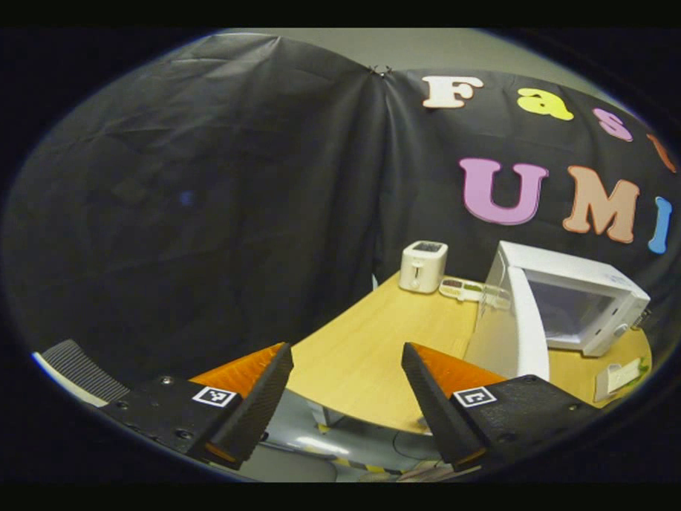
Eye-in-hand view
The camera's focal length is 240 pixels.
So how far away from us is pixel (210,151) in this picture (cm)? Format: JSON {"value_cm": 44.7}
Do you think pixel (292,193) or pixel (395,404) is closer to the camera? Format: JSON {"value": "pixel (395,404)"}
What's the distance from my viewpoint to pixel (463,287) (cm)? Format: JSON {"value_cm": 76.8}
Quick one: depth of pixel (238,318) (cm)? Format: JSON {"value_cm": 61.2}
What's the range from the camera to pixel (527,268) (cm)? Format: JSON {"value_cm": 35.9}
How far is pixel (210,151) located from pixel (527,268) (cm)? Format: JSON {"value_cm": 74.2}
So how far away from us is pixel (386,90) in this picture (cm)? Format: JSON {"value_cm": 80.4}
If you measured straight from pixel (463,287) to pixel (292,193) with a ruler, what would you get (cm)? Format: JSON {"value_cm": 67.7}
